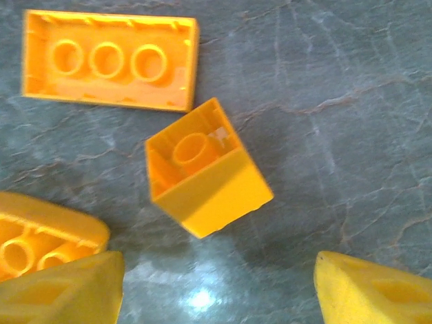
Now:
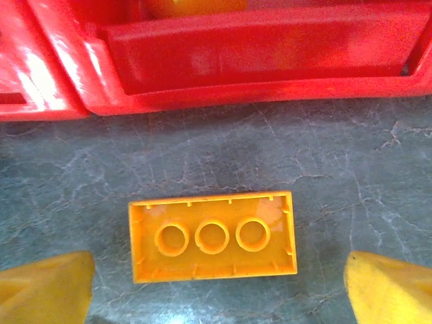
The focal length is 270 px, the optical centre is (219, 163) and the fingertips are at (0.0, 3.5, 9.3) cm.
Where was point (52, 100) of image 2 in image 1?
out of view
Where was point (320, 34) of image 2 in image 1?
out of view
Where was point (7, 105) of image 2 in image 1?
out of view
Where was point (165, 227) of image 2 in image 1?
[61, 43]
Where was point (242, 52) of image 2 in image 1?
out of view
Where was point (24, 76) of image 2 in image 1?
out of view
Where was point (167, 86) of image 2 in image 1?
out of view
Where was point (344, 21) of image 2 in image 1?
out of view
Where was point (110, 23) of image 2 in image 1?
out of view
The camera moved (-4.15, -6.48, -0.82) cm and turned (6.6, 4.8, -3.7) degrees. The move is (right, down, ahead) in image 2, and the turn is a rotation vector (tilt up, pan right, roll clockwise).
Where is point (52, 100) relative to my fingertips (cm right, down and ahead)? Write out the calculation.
In image 1: out of view, so can't triangulate
Depth by eye ≈ 8.5 cm
Right of the camera = (x - centre x) × depth / focal length = (52 - 219) × 8.5 / 270 = -5.3 cm
Down from the camera = (y - centre y) × depth / focal length = (100 - 163) × 8.5 / 270 = -2.0 cm
From the fingertips = (right, down, depth) - fingertips = (-5.3, -2.0, 8.5) - (0.0, 3.5, 9.3) = (-5.3, -5.5, -0.8) cm
Would the fingertips close on that exact spot? no
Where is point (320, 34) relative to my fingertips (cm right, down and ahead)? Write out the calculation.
In image 1: out of view, so can't triangulate
Depth by eye ≈ 7.7 cm
Right of the camera = (x - centre x) × depth / focal length = (320 - 219) × 7.7 / 270 = 2.9 cm
Down from the camera = (y - centre y) × depth / focal length = (34 - 163) × 7.7 / 270 = -3.7 cm
From the fingertips = (right, down, depth) - fingertips = (2.9, -3.7, 7.7) - (0.0, 3.5, 9.3) = (2.9, -7.2, -1.6) cm
Would the fingertips close on that exact spot? no
